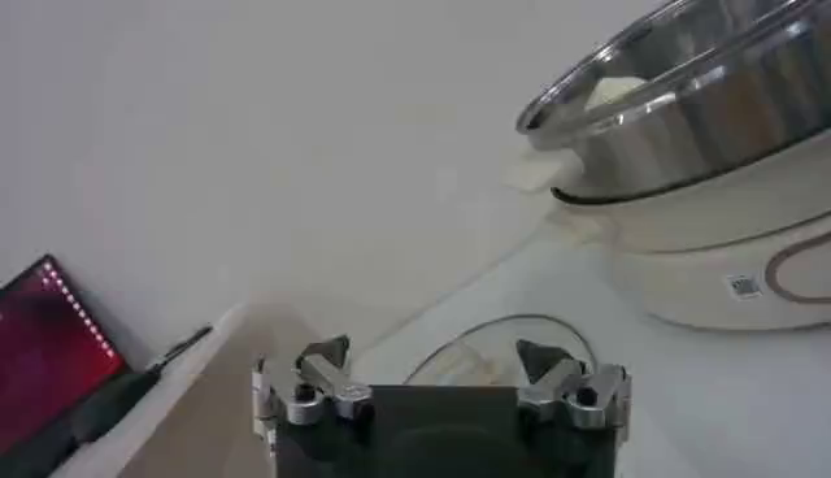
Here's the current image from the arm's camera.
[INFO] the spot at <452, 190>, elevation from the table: 5.8 in
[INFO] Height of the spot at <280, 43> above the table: 18.4 in
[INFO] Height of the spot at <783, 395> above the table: 0.0 in
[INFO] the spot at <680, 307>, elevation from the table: 1.4 in
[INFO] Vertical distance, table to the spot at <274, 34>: 19.0 in
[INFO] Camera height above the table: 12.0 in
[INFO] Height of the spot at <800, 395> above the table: 0.0 in
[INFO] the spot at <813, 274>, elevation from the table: 2.2 in
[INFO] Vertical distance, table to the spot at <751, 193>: 5.1 in
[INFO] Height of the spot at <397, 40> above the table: 14.6 in
